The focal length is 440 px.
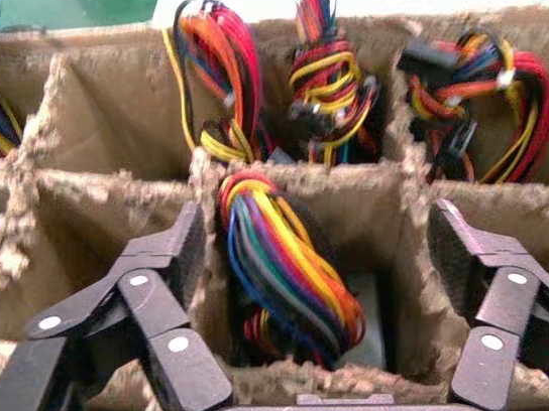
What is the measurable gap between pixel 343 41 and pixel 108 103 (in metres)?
0.148

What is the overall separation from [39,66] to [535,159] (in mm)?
288

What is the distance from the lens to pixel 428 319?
172 millimetres

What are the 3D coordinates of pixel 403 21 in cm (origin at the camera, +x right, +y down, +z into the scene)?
(6.5, -9.3, 21.9)

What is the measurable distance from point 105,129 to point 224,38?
0.105m

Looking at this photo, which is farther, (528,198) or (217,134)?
(217,134)

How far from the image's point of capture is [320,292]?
161 millimetres

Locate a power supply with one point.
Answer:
(368, 318)

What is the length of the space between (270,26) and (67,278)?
16.4cm

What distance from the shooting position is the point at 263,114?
24.7cm

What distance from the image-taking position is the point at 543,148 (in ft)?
0.800

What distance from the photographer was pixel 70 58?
24.4 centimetres

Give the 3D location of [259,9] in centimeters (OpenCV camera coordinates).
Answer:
(-2.3, -30.9, 68.6)

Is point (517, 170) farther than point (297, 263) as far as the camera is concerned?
Yes

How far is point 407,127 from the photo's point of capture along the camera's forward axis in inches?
8.29

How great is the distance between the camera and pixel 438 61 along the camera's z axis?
0.605 ft

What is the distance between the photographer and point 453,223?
133mm
